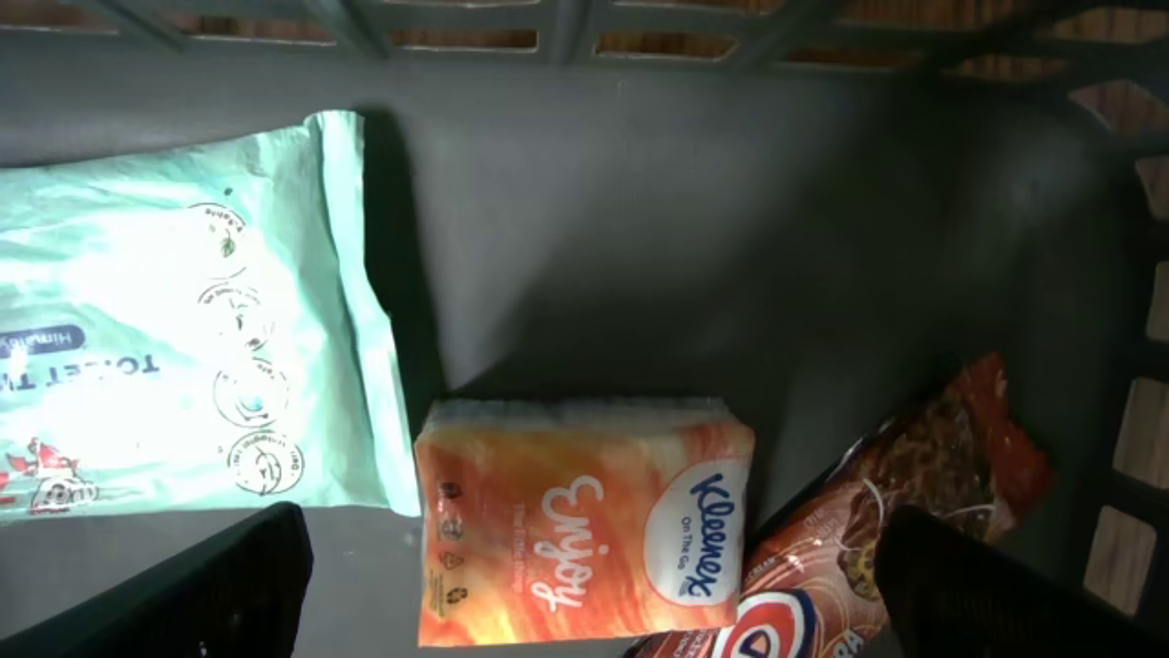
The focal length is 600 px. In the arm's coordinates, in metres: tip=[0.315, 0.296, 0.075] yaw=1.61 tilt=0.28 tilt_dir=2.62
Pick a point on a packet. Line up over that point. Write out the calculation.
Packet: at (581, 492)
Going straight down, the gripper lands at: (563, 465)
Error right in the picture ≈ 0.004 m
Error up in the picture ≈ -0.006 m
Picture right, in the arm's axes = (cos(yaw), sin(yaw)) = (cos(1.61), sin(1.61)) = (-0.039, 0.999)
Picture up, in the arm's axes = (-sin(yaw), cos(yaw)) = (-0.999, -0.039)
Move = error right · picture right + error up · picture up = 0.004 · (-0.039, 0.999) + (-0.006) · (-0.999, -0.039) = (0.006, 0.004) m
New position = tip + move = (0.315, 0.296) + (0.006, 0.004) = (0.321, 0.300) m
Distance to move = √(0.006² + 0.004²) = 0.007 m
Lined up already (within 0.02 m)? 0.007 < 0.02, so yes
